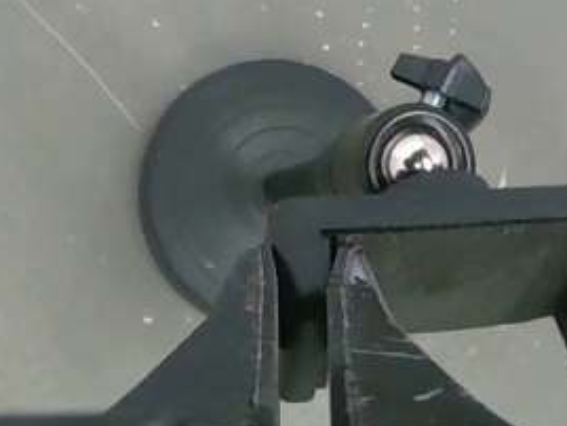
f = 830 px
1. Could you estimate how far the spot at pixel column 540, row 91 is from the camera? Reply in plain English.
It's 37.8 centimeters away.
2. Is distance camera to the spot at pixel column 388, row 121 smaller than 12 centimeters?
No.
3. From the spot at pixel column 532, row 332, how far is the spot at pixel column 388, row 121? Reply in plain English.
Approximately 21.9 centimeters.
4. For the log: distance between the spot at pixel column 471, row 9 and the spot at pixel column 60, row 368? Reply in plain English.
Just about 23.7 centimeters.
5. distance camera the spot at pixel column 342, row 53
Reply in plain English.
35.9 centimeters, roughly.
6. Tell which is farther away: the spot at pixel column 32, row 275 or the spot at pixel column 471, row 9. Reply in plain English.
The spot at pixel column 471, row 9 is further.
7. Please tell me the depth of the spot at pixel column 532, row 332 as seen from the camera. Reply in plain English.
Around 36.6 centimeters.
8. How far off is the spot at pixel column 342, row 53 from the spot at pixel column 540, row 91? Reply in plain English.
Best guess: 9.7 centimeters.
